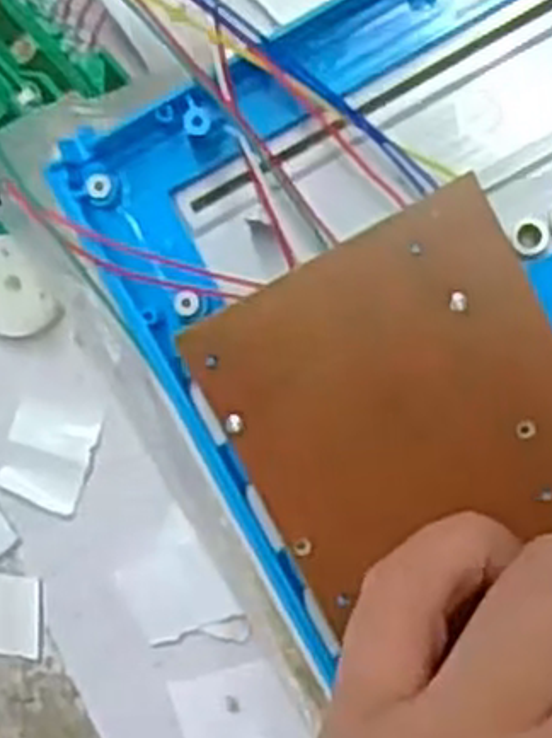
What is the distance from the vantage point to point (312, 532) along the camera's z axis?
0.251m

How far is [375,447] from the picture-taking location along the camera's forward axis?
0.249m

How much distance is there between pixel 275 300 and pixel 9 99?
9.2 cm

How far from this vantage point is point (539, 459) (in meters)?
0.243

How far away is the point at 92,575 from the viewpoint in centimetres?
30.4

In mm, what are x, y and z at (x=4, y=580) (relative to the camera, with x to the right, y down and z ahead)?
(-67, 52, 309)

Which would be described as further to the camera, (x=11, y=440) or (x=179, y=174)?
(x=11, y=440)

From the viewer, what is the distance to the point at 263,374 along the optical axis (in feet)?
0.820

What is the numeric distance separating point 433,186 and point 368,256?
1.9cm

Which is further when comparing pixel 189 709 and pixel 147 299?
pixel 189 709

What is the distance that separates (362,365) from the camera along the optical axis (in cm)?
24.8

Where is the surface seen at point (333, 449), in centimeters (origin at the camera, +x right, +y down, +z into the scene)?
(1.2, 1.6, 25.0)

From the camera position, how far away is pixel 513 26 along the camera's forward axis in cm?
24.9

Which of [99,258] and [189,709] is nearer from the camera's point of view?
[99,258]

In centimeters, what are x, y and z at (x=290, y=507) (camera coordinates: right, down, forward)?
(0.3, 2.8, 25.2)

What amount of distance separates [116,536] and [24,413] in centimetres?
3.7

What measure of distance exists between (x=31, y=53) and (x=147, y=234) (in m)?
0.066

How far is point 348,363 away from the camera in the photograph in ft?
0.813

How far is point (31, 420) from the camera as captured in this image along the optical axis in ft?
0.998

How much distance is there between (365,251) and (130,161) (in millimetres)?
51

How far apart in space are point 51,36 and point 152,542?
0.389 ft
